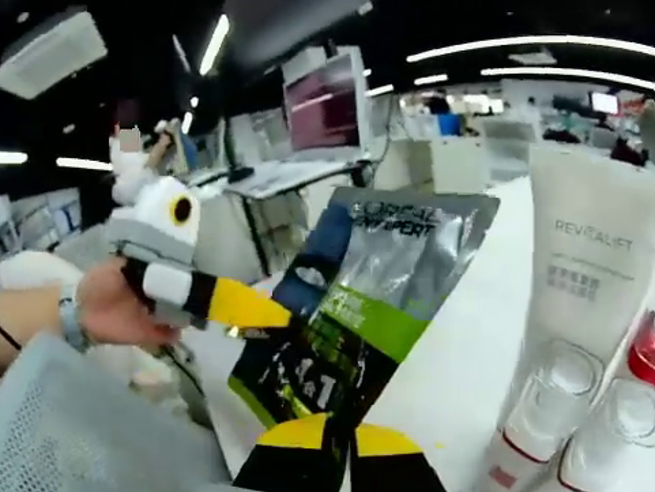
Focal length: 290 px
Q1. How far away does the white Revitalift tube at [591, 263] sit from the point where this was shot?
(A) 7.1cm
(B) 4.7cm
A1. A

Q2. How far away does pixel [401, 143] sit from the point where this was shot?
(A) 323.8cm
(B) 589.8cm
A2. A

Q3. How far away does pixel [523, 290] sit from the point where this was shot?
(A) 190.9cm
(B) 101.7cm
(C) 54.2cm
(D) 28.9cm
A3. D

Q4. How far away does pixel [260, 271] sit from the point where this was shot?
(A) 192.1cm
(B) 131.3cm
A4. A

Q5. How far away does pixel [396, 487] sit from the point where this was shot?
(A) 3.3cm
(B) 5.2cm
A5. B

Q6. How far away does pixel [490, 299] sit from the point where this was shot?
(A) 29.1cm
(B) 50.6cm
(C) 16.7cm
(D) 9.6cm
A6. A

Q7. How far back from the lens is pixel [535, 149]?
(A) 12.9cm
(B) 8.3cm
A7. B

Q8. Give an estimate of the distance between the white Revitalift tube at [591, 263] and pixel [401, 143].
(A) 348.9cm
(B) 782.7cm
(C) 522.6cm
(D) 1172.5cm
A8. A

